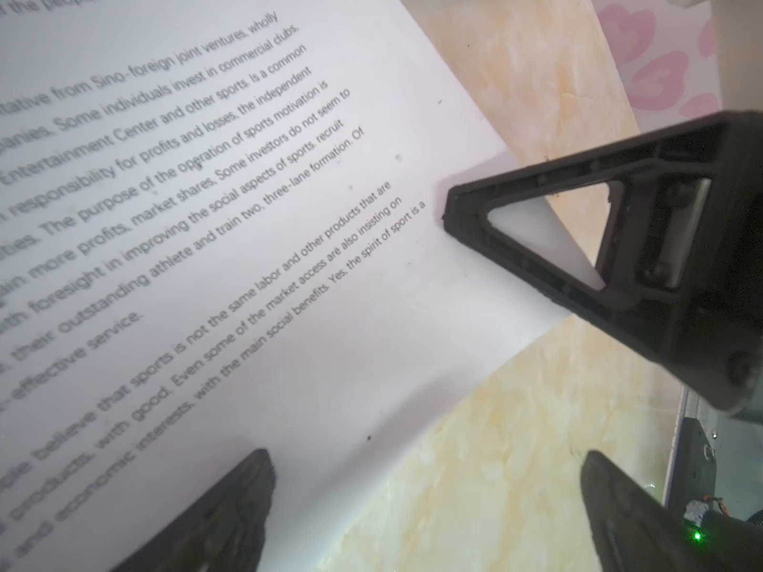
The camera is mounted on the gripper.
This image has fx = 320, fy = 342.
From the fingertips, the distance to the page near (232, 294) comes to 0.073 m.
